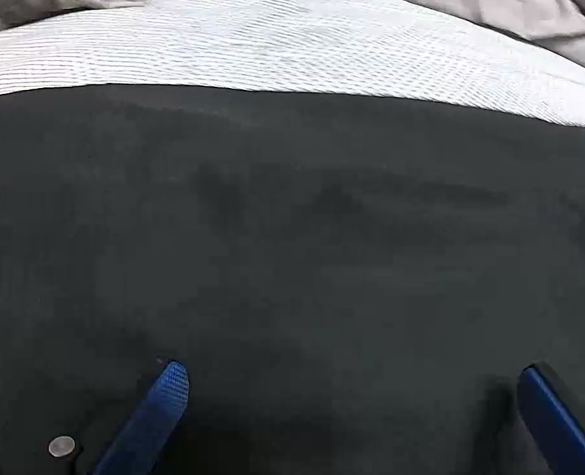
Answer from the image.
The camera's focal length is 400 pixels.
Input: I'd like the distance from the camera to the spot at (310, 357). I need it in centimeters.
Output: 12.9
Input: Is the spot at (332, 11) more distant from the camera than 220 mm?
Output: Yes.
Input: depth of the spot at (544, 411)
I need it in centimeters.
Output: 8.4
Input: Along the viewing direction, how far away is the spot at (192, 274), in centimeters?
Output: 14.7
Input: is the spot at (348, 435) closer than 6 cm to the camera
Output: No.
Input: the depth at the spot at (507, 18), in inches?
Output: 16.4
